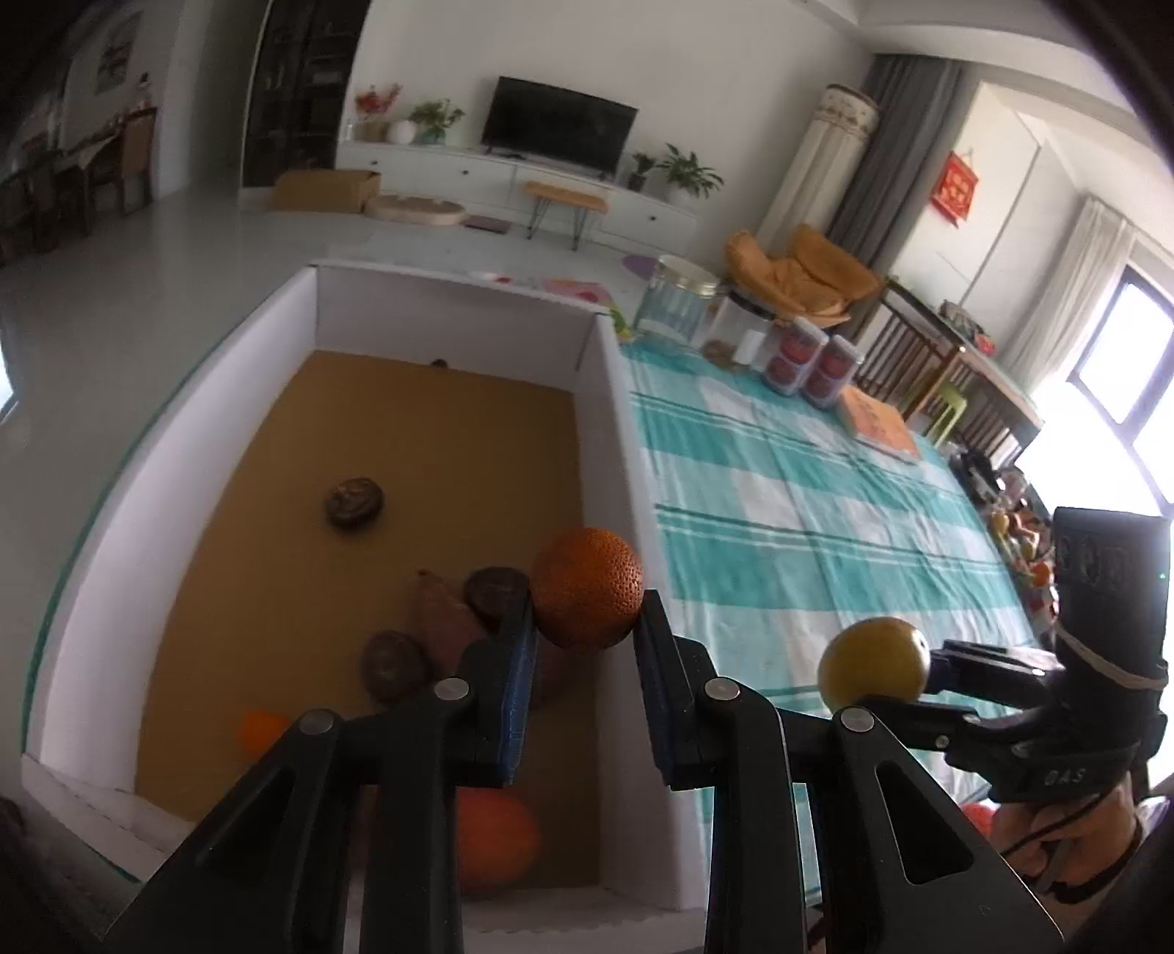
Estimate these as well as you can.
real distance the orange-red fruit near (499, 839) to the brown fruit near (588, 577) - 14.4 cm
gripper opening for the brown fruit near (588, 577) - 2.8 cm
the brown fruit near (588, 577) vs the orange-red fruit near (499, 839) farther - the orange-red fruit
